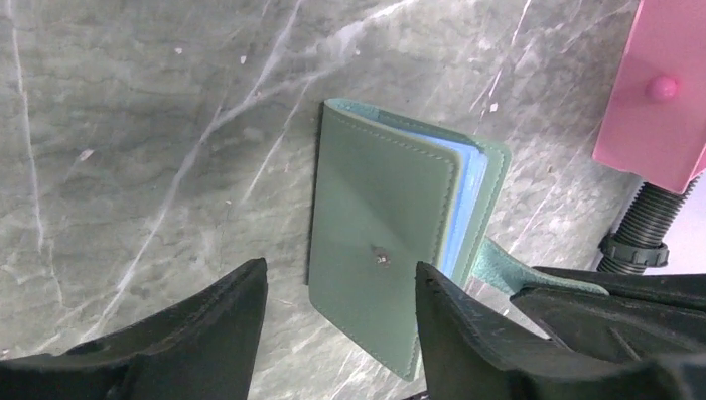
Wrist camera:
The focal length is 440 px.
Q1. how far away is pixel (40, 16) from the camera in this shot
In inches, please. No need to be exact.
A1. 5 inches

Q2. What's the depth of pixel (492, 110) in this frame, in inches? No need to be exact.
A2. 11 inches

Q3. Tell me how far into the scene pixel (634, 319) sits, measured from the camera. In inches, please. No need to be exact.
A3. 6 inches

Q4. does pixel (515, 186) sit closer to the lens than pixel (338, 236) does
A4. no

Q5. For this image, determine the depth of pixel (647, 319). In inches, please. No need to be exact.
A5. 6 inches

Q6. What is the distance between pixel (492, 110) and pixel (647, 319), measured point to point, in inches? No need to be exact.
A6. 6 inches

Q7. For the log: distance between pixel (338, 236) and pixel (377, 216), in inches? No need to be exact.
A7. 1 inch

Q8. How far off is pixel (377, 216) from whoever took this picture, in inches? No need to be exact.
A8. 7 inches

